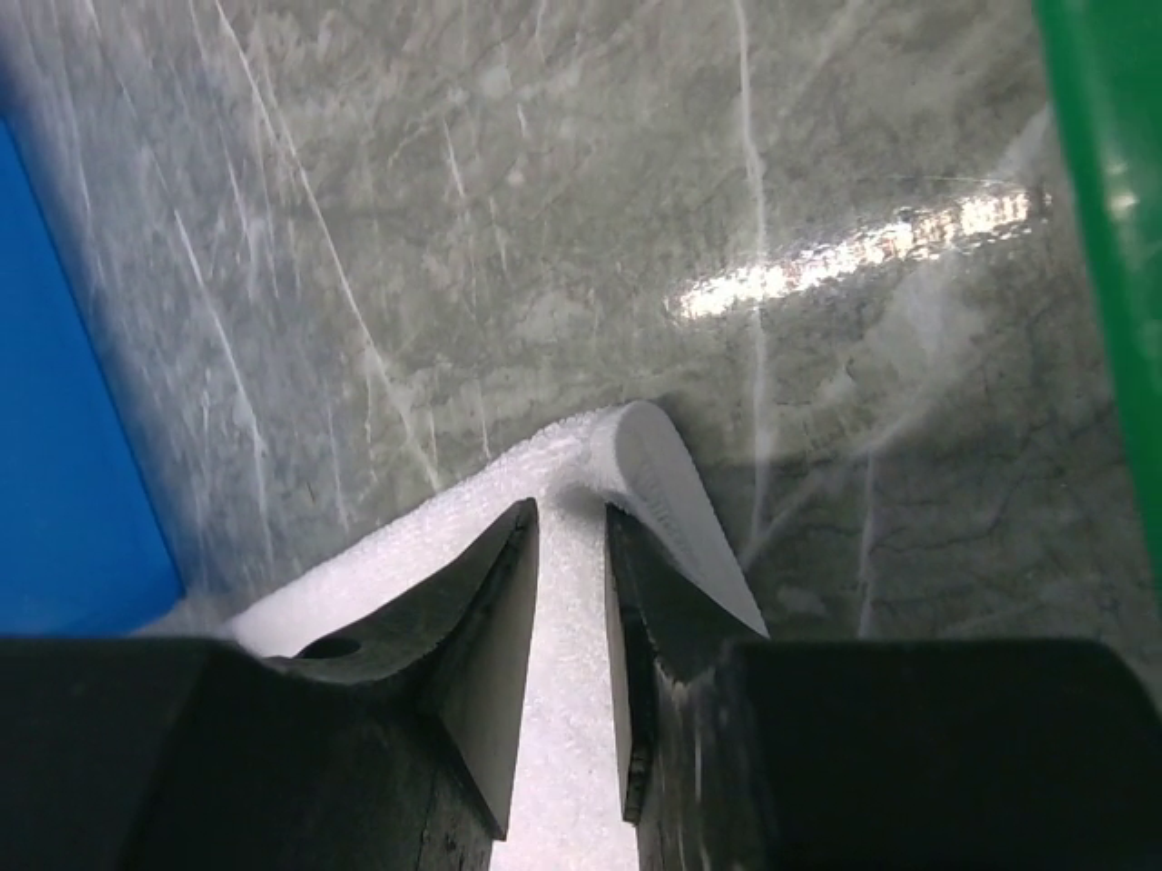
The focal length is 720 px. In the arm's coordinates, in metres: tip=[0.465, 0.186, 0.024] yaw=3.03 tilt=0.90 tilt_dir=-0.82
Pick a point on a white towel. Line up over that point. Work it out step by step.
White towel: at (623, 454)
Spot straight below the gripper: (580, 515)
Offset right in the picture ≈ 0.014 m
Offset up in the picture ≈ 0.018 m
Picture right, in the arm's axes = (cos(yaw), sin(yaw)) = (cos(3.03), sin(3.03)) = (-0.994, 0.111)
Picture up, in the arm's axes = (-sin(yaw), cos(yaw)) = (-0.111, -0.994)
Move = offset right × picture right + offset up × picture up = 0.014 × (-0.994, 0.111) + 0.018 × (-0.111, -0.994) = (-0.016, -0.016) m
New position = tip + move = (0.465, 0.186) + (-0.016, -0.016) = (0.449, 0.170) m
Distance to move = √((-0.016)² + (-0.016)²) = 0.023 m
Lined up before the move (within 0.02 m)? 0.023 ≥ 0.02, so no
